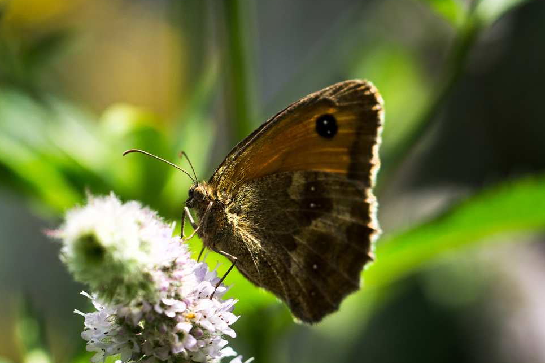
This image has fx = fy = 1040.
(1) From this vantage point, how far off is the butterfly near [298, 200]? No need to be exact.
Solution: about 0.11 meters
(2) Quick one: depth of the white mint flower cluster near [145, 295]? No need to be exact.
Solution: about 0.09 meters
(3) Judging from the image, how far is the butterfly near [298, 200] from the white mint flower cluster near [145, 295]? No need to be exact.
Solution: about 0.03 meters
